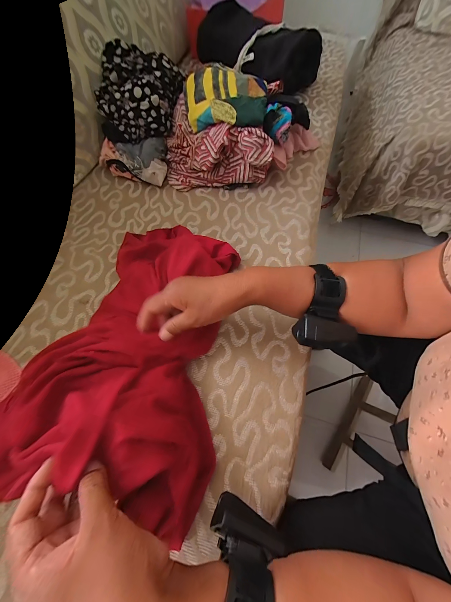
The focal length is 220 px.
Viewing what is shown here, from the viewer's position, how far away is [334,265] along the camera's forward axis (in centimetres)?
28.1

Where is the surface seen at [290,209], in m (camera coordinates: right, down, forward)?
(0.138, -0.194, 0.471)

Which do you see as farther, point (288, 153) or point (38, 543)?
point (288, 153)

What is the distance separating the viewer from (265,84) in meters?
0.431

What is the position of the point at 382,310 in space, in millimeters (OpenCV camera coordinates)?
(187, 11, 264)

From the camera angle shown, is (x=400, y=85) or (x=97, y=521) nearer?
(x=97, y=521)

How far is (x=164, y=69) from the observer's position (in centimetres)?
47.0

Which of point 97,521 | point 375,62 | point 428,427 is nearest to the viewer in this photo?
point 97,521

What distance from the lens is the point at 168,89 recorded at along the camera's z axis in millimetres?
483

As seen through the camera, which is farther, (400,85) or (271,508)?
(400,85)

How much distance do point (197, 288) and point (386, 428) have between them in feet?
2.520

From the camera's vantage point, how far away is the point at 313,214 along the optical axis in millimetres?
473

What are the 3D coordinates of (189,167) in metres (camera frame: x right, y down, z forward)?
(-0.079, -0.290, 0.481)

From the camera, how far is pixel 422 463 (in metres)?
0.225

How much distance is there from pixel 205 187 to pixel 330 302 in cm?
37.9

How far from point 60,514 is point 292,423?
0.876 ft

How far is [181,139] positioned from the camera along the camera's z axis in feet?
1.556

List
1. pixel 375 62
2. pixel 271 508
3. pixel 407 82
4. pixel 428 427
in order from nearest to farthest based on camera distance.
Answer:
pixel 428 427, pixel 271 508, pixel 407 82, pixel 375 62

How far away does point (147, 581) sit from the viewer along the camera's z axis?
15.3 cm

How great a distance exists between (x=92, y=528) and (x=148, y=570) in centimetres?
5.0

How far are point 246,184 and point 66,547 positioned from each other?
0.559 metres

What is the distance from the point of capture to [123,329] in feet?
0.986

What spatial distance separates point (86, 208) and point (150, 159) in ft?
0.584
